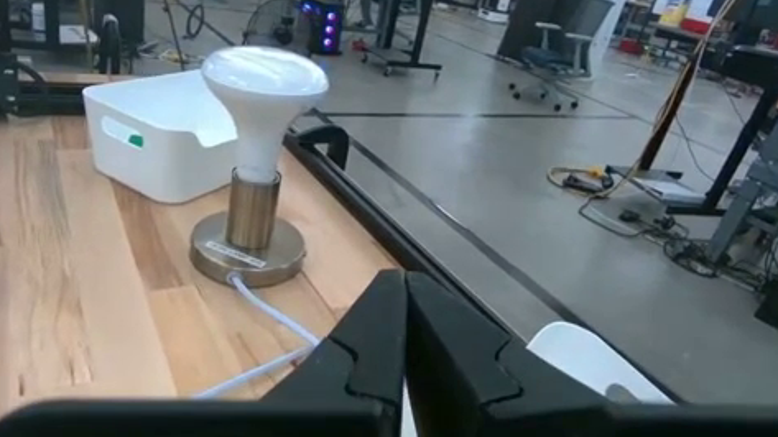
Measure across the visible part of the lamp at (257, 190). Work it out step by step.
Real size: about 18.5 cm
Edge pixels: (252, 286), (266, 48)
Size in pixels = sqrt((266 - 252)^2 + (286 - 48)^2) = 238 px
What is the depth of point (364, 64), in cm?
510.4
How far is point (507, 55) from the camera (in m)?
5.208
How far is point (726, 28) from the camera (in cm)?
264.5
